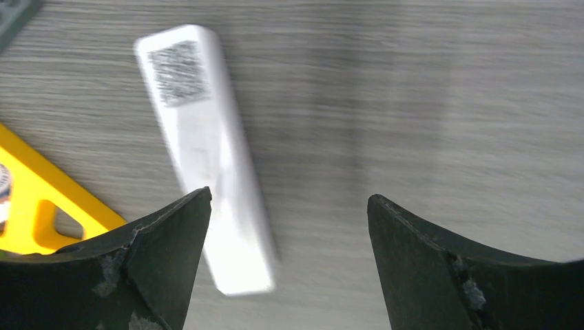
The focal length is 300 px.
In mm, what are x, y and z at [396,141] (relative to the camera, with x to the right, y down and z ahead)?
(55, -13, 160)

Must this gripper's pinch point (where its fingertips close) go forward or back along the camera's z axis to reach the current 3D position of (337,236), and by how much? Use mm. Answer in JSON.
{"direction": "forward", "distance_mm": 31}

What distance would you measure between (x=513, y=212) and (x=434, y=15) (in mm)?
115

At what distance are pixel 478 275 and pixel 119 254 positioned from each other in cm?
8.3

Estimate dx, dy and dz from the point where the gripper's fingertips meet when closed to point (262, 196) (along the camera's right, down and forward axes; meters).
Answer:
(-0.016, 0.001, 0.029)

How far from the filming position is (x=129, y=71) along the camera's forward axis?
16.7cm

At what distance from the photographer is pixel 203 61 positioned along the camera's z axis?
0.140 m

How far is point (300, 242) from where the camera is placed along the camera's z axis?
0.604 feet

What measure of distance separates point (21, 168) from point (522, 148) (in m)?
0.283

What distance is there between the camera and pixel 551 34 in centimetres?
13.9

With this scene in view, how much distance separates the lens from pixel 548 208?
0.527ft

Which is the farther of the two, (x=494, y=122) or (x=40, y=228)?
(x=40, y=228)

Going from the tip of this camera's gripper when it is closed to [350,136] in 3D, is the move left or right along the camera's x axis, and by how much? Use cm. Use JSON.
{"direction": "right", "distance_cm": 3.4}

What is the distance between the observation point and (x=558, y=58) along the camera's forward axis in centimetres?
14.1

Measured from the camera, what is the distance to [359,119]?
6.29 inches

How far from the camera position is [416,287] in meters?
0.091

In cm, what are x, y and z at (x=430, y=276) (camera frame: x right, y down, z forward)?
(3.8, 3.1, 8.3)

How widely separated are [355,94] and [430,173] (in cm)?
6.0

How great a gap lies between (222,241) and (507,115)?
16.5cm

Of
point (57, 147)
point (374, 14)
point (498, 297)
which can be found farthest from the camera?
point (57, 147)

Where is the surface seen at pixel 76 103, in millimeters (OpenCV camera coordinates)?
(-130, -38, 176)

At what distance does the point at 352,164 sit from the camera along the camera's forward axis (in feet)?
0.547

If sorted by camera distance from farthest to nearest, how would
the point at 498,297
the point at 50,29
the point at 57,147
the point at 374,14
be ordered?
the point at 57,147 → the point at 50,29 → the point at 374,14 → the point at 498,297

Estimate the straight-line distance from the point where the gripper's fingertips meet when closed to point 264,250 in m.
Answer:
0.037

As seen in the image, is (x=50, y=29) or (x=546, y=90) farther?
(x=50, y=29)

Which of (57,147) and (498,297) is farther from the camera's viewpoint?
(57,147)

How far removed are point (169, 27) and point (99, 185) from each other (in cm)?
11.0
